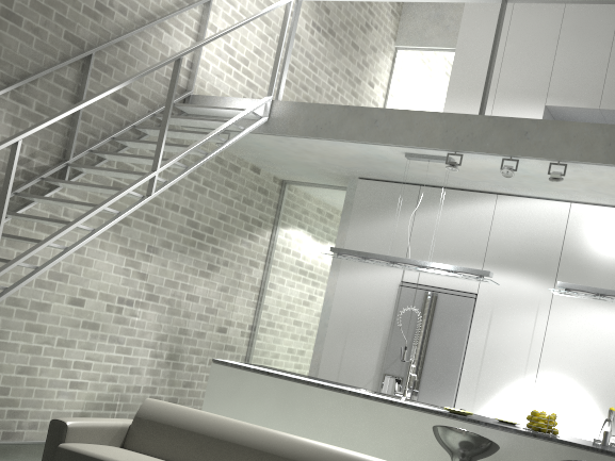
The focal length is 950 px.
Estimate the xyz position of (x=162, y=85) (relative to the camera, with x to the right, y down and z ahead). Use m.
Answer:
(-1.30, -1.29, 8.51)

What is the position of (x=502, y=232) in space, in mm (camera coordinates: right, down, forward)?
(1799, 26, 8882)

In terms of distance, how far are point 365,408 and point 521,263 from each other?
8.09 ft

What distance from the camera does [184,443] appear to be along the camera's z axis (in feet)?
18.8

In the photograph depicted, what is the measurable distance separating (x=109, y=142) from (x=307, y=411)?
2800 millimetres

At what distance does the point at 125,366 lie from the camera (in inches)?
335

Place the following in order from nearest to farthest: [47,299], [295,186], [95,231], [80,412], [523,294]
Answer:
[95,231] < [47,299] < [80,412] < [523,294] < [295,186]

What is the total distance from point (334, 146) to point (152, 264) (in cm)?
199

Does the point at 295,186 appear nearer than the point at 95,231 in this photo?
No

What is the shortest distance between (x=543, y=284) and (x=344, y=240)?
2007 mm

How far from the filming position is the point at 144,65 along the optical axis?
824 centimetres

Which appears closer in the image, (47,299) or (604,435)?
(604,435)

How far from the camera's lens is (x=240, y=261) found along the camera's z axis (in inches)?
398

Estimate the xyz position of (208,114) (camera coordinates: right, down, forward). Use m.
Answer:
(-0.90, -1.05, 8.64)

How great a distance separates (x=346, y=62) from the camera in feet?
38.7

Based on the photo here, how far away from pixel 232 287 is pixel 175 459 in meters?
4.42

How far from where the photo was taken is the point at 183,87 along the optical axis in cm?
880

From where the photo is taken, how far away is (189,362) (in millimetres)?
9464

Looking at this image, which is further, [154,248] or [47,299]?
[154,248]

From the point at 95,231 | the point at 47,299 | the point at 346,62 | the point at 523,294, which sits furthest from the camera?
the point at 346,62

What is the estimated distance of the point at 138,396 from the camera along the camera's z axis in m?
8.75

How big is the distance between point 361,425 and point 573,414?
2261 mm

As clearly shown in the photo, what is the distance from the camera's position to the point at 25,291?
23.8 feet
